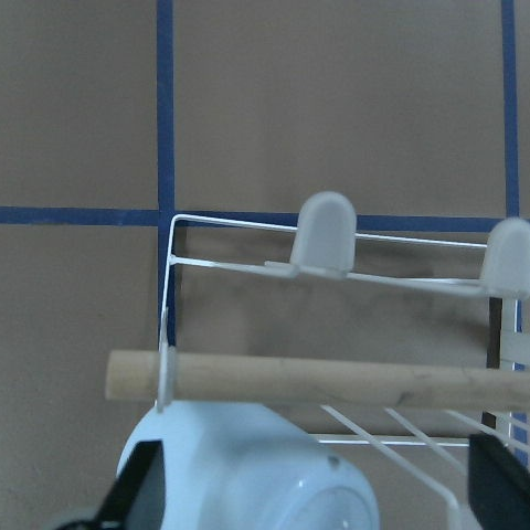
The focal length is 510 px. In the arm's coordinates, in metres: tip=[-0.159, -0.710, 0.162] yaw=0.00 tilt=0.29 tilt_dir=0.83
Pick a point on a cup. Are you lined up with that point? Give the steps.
Cup: pixel (251, 475)
Going straight down, the gripper lands at: (284, 423)
Offset right in the picture ≈ -0.016 m
Offset up in the picture ≈ -0.013 m
Picture right, in the arm's axes = (cos(yaw), sin(yaw)) = (cos(0.00), sin(0.00)) = (1.000, 0.000)
Picture up, in the arm's axes = (-sin(yaw), cos(yaw)) = (0.000, 1.000)
Move = offset right · picture right + offset up · picture up = -0.016 · (1.000, 0.000) + (-0.013) · (0.000, 1.000) = (-0.016, -0.013) m
New position = tip + move = (-0.159, -0.710) + (-0.016, -0.013) = (-0.175, -0.723) m
Distance to move = √((-0.016)² + (-0.013)²) = 0.021 m
Lined up (within 0.02 m)? 0.021 ≥ 0.02, so no
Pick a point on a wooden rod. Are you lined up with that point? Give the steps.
Wooden rod: pixel (361, 381)
Going straight down, the gripper lands at: (284, 423)
Offset right in the picture ≈ 0.011 m
Offset up in the picture ≈ 0.022 m
Picture right, in the arm's axes = (cos(yaw), sin(yaw)) = (cos(0.00), sin(0.00)) = (1.000, 0.000)
Picture up, in the arm's axes = (-sin(yaw), cos(yaw)) = (0.000, 1.000)
Move = offset right · picture right + offset up · picture up = 0.011 · (1.000, 0.000) + 0.022 · (0.000, 1.000) = (0.011, 0.022) m
New position = tip + move = (-0.159, -0.710) + (0.011, 0.022) = (-0.148, -0.688) m
Distance to move = √(0.011² + 0.022²) = 0.025 m
Lined up (within 0.02 m)? 0.025 ≥ 0.02, so no
